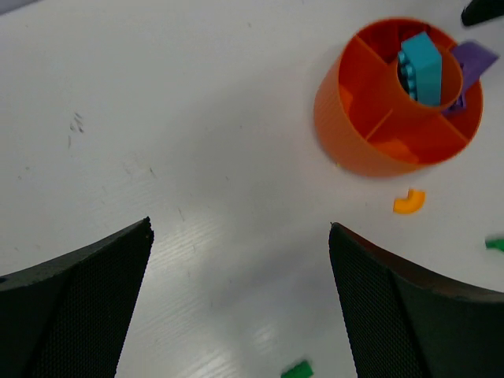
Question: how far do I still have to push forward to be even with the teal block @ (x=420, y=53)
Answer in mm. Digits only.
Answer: 156

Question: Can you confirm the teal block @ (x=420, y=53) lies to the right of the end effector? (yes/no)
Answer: yes

